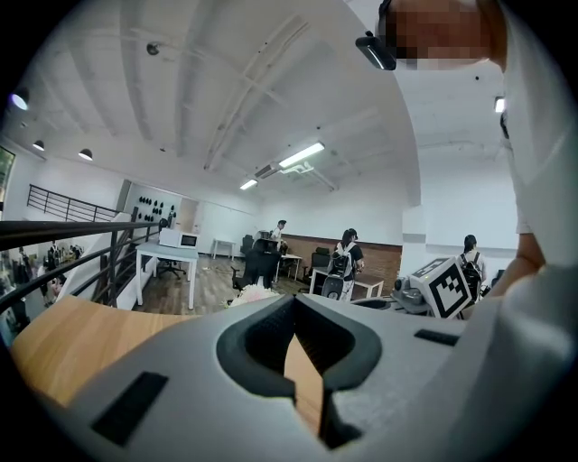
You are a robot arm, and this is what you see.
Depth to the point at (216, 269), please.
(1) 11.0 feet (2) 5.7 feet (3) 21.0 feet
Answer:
(1)
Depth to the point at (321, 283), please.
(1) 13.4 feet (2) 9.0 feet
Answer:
(2)
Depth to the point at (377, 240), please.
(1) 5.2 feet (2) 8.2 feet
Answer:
(2)
